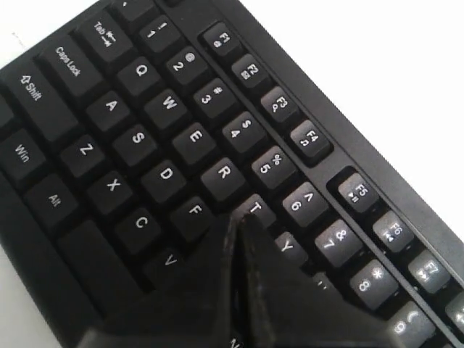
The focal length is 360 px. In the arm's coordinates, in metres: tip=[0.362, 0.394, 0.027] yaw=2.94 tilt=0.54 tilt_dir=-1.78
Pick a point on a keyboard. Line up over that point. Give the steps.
Keyboard: at (158, 116)
Going straight down, the gripper lands at: (234, 254)
Gap right in the image ≈ -0.033 m
Gap up in the image ≈ 0.057 m
Image right, in the arm's axes = (cos(yaw), sin(yaw)) = (cos(2.94), sin(2.94)) = (-0.980, 0.200)
Image up, in the arm's axes = (-sin(yaw), cos(yaw)) = (-0.200, -0.980)
Move = gap right × image right + gap up × image up = -0.033 × (-0.980, 0.200) + 0.057 × (-0.200, -0.980) = (0.021, -0.062) m
Target = tip + move = (0.362, 0.394) + (0.021, -0.062) = (0.383, 0.332) m
Distance to move = √(0.021² + (-0.062)²) = 0.065 m
Lined up already (within 0.02 m)? 0.065 ≥ 0.02, so no
